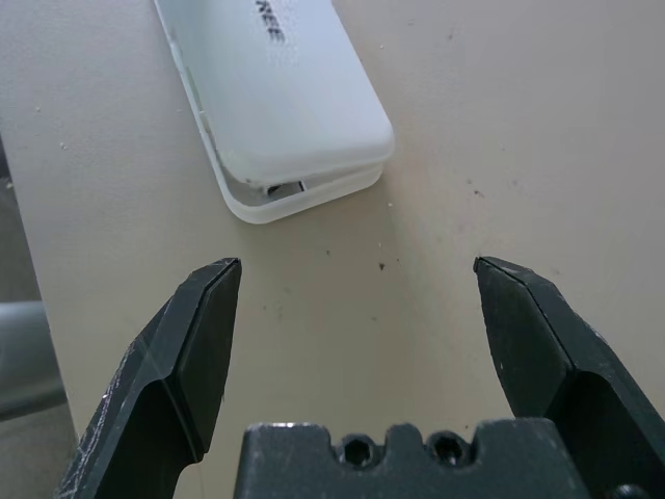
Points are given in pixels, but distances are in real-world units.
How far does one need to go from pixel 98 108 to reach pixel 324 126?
132mm

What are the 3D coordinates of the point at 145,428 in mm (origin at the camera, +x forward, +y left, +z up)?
(72, 32, -32)

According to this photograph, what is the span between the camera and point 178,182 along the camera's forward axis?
8.43 inches

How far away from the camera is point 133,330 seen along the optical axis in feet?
0.63

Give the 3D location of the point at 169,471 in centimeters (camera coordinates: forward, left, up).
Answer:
(8.0, 3.1, -4.4)

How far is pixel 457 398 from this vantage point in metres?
0.19

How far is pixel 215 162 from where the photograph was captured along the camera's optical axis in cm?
21.5

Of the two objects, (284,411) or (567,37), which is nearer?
(284,411)

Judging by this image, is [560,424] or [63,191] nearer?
[560,424]

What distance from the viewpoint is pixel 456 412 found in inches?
7.36

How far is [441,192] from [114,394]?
184 millimetres

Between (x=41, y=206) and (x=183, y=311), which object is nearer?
(x=183, y=311)

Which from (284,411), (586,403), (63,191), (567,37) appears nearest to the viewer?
(586,403)

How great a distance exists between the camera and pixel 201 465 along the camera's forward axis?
0.584 feet

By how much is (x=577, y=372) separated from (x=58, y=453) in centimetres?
101.5

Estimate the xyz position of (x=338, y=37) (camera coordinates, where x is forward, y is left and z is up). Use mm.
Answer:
(212, -6, 110)

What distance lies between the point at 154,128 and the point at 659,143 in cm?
28.3

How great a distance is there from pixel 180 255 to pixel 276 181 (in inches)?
2.49

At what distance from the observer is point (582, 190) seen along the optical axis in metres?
0.22

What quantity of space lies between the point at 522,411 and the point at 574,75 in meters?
0.23

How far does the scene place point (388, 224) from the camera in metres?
0.21

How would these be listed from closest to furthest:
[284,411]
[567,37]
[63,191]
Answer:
[284,411]
[63,191]
[567,37]

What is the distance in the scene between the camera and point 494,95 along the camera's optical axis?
0.770ft
